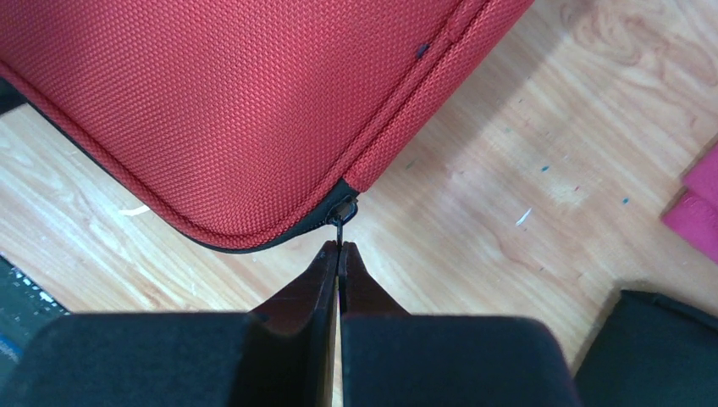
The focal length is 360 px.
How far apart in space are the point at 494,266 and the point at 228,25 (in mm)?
184

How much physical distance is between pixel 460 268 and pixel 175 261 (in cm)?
18.8

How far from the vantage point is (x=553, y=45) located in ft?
0.599

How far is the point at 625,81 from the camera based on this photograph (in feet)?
0.594

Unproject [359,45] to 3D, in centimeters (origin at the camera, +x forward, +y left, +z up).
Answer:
(10.4, -0.1, 4.5)

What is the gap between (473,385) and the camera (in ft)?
0.097

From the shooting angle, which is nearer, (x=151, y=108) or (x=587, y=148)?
(x=151, y=108)

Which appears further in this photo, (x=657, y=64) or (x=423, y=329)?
(x=657, y=64)

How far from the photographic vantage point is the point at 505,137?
0.645ft

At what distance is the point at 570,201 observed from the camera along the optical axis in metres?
0.198

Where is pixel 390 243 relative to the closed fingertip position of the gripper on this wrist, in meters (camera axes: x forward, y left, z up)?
(0.072, -0.027, -0.006)

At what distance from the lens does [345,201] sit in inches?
4.79

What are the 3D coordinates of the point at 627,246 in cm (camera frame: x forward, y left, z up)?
(19.9, -15.0, -2.5)

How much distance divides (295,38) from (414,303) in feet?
0.570

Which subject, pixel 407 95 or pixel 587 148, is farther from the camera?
pixel 587 148

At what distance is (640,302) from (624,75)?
118 millimetres

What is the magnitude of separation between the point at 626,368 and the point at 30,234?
0.397 metres

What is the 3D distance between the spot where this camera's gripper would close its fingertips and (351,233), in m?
0.074

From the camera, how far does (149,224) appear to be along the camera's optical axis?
0.245 meters

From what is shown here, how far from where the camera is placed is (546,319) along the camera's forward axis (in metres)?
0.216

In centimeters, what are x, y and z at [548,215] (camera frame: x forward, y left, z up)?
(20.2, -10.8, -0.8)

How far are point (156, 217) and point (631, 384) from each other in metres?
0.301

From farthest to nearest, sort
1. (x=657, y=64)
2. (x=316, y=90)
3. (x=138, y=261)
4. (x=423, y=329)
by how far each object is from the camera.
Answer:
(x=138, y=261)
(x=657, y=64)
(x=316, y=90)
(x=423, y=329)

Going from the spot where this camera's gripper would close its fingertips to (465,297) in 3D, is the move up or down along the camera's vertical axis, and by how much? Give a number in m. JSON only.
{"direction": "down", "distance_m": 0.039}

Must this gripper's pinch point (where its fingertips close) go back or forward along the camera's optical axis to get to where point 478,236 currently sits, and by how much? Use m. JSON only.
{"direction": "forward", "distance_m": 0.062}

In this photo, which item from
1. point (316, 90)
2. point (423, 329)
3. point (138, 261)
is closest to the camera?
point (423, 329)

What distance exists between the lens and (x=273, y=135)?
0.112m
